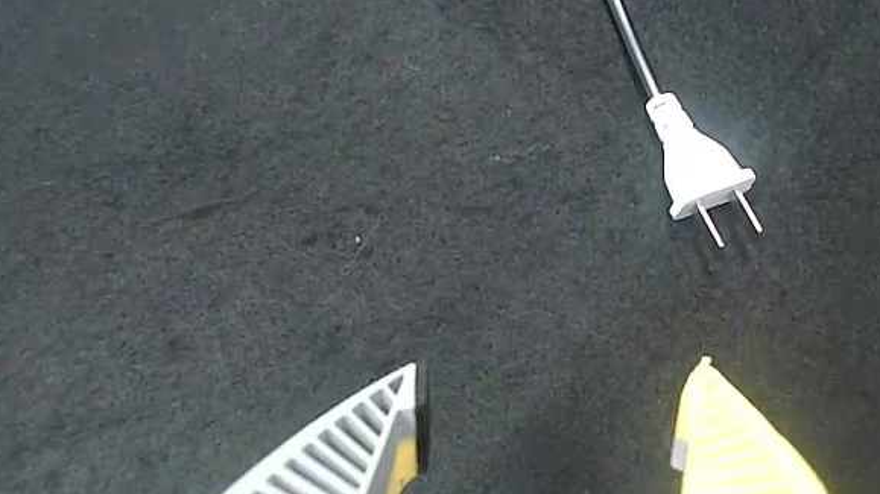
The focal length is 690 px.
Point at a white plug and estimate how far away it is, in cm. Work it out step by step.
Location: (704, 174)
Endpoints: (665, 176), (734, 160)
Size in the image = √((734 − 665)² + (176 − 160)²) = 71 px
Actual size ≈ 2.0 cm
Distance from the camera = focal length × actual size ÷ size in the image = 690 × 2.0 ÷ 71 = 19.4 cm
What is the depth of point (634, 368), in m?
0.194
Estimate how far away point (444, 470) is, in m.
0.183
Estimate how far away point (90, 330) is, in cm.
18.9
